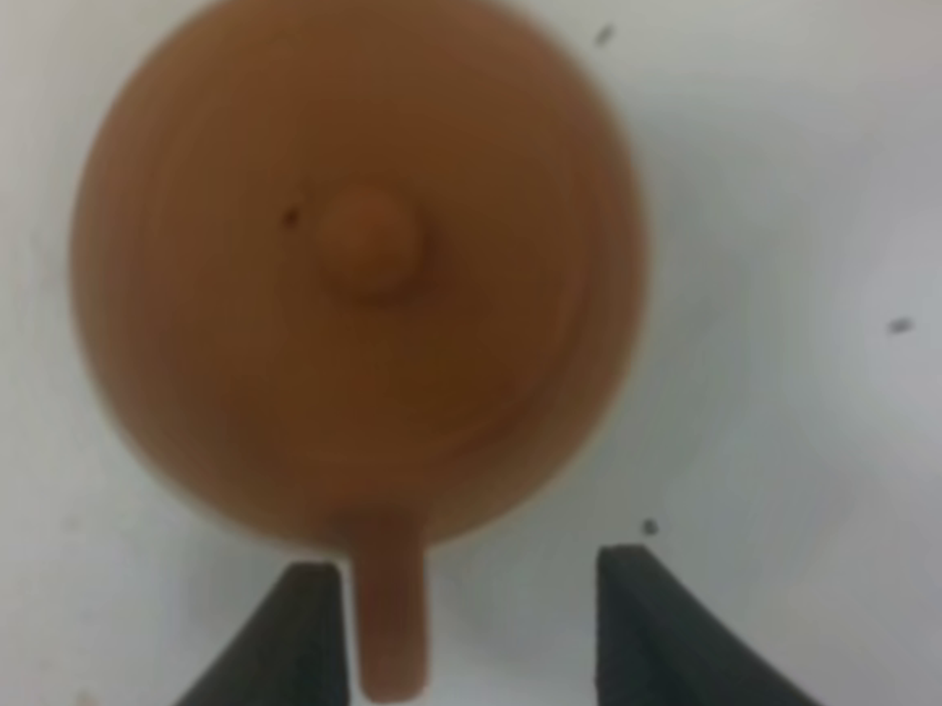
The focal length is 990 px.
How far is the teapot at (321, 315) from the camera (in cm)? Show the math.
Physical span ≈ 11.4 cm
Opposite edges: (199, 500), (518, 18)
Span in the image = √((518 − 199)² + (500 − 18)²) = 578 px
Distance = focal length × physical span / span in the image = 990 × 11.4 / 578 = 19.5 cm
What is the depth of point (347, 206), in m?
0.184
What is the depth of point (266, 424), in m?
0.185
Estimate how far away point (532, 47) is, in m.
0.200
